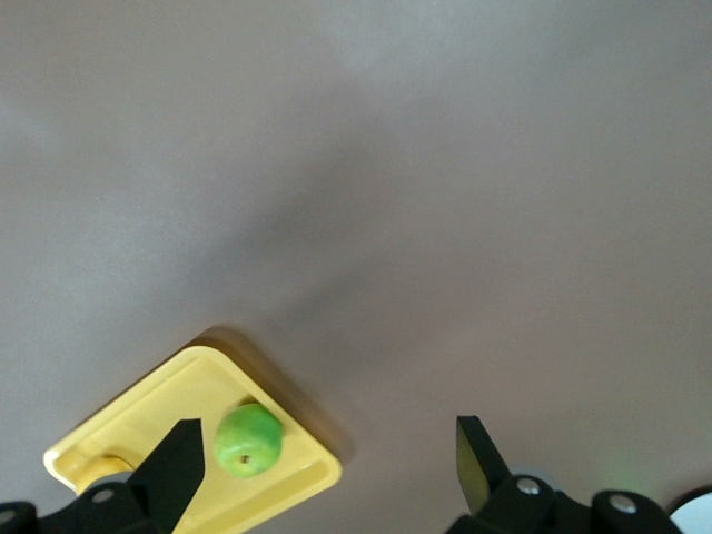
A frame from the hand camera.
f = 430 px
Which is farther out, the apple at pixel (249,441) or pixel (83,107)?
apple at pixel (249,441)

Which is farther out, pixel (379,413) or pixel (445,156)?
pixel (379,413)

Which is farther out, pixel (645,299) or the tray at pixel (122,417)?
tray at pixel (122,417)

